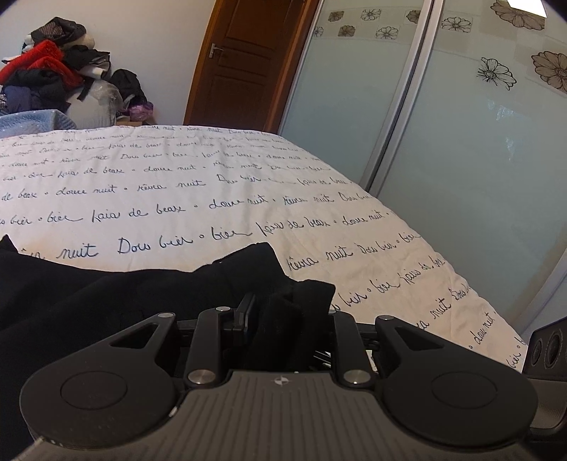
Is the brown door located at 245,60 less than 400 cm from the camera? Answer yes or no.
Yes

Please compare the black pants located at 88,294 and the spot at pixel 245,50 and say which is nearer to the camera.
The black pants located at 88,294

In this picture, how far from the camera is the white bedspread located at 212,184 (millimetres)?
386 mm

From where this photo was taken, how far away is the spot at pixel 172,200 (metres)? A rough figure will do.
0.33 m

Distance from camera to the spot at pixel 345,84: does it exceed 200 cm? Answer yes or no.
No

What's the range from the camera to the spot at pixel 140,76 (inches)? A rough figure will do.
67 in

